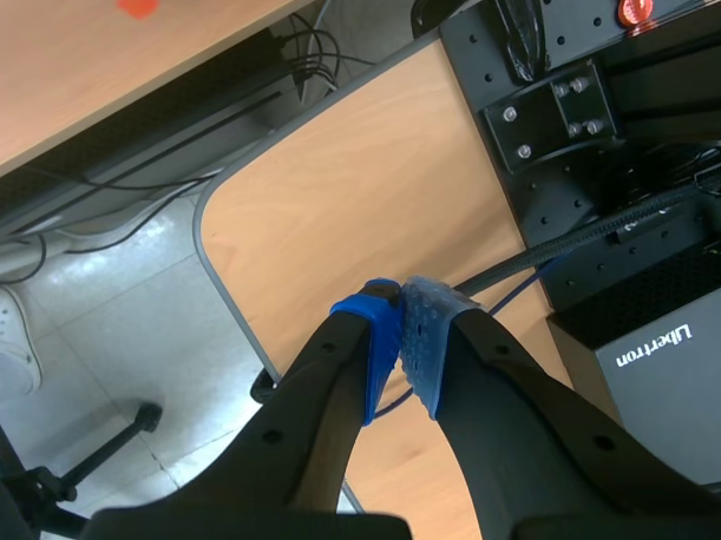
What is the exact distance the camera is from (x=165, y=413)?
123.0cm

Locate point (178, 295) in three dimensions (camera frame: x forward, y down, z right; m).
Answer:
(1.167, 0.065, -0.459)

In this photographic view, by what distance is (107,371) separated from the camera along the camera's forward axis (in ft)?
3.903

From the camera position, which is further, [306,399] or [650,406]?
[650,406]

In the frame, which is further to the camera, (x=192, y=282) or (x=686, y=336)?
(x=192, y=282)

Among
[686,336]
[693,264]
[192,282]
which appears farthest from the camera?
[192,282]

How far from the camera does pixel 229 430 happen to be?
1263mm

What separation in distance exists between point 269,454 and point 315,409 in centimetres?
1.2

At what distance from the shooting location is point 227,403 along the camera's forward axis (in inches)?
48.97

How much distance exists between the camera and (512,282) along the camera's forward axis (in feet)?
1.287

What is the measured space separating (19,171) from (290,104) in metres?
0.366

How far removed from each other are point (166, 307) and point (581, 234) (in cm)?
106.5

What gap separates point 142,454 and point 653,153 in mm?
1363

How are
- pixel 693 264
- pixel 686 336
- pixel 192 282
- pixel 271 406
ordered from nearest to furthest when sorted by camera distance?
pixel 271 406, pixel 686 336, pixel 693 264, pixel 192 282

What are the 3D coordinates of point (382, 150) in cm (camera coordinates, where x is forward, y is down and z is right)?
(37.1, -9.5, 1.8)

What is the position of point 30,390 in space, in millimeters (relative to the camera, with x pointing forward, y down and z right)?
(1120, 298, -813)

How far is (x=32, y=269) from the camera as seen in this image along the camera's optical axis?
1075 mm

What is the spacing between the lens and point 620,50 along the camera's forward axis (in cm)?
27.5

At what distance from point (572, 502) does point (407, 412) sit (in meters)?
0.369

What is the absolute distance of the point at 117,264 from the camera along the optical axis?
1135 mm

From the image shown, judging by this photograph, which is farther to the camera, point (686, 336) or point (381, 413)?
point (381, 413)

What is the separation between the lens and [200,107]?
52.8cm

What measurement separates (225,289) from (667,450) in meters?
0.375
